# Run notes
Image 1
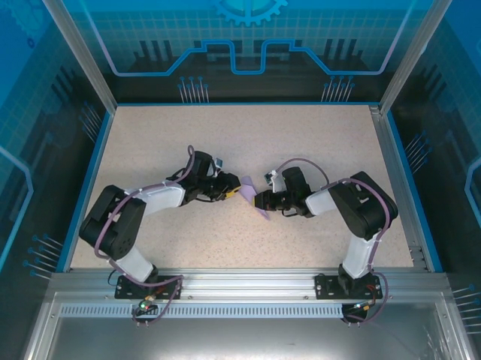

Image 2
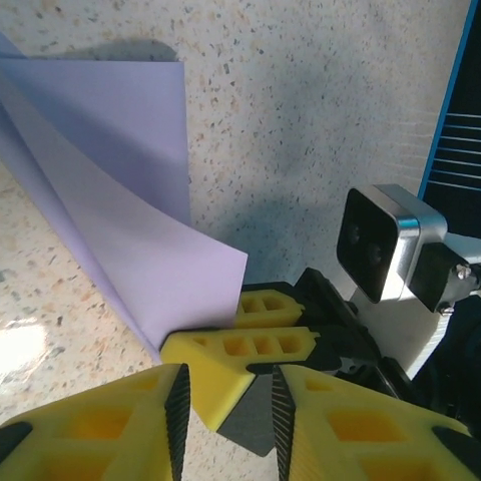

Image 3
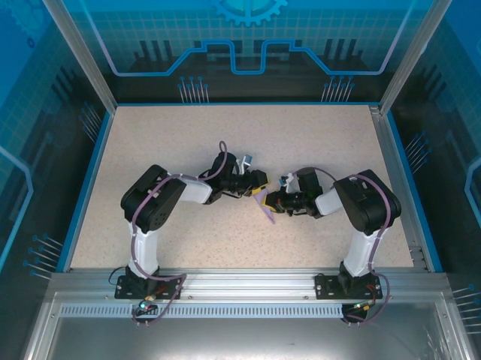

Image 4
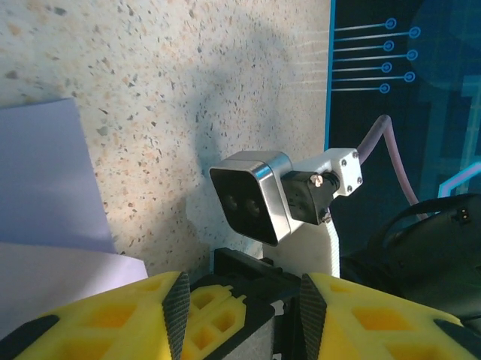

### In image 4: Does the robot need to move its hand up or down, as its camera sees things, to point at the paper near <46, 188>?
up

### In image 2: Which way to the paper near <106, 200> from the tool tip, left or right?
left

